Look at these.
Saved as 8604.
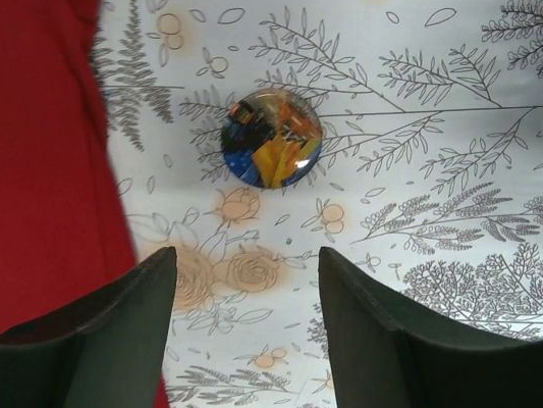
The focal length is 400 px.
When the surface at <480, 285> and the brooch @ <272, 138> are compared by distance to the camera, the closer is the brooch @ <272, 138>.
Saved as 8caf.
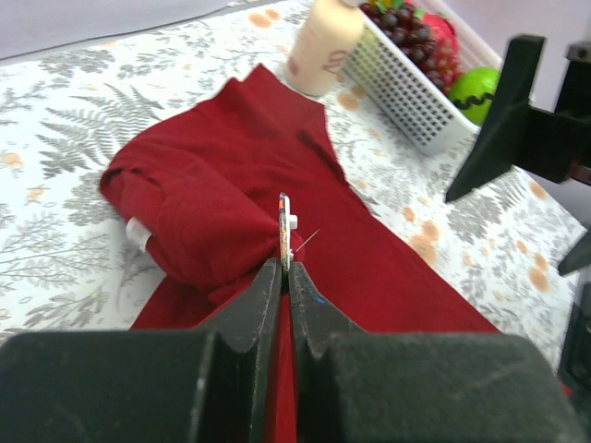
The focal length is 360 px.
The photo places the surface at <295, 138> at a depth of 480 mm.
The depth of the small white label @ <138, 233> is 287 mm.
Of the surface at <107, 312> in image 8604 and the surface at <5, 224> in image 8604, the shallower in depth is the surface at <107, 312> in image 8604.
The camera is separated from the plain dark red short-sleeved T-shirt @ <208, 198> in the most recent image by 272 mm.
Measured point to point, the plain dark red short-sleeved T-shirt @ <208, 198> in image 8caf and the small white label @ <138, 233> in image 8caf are 66 mm apart.
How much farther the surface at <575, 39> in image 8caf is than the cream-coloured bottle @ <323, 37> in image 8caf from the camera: 124 mm.
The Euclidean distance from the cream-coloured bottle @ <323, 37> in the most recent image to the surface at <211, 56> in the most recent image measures 160 mm.
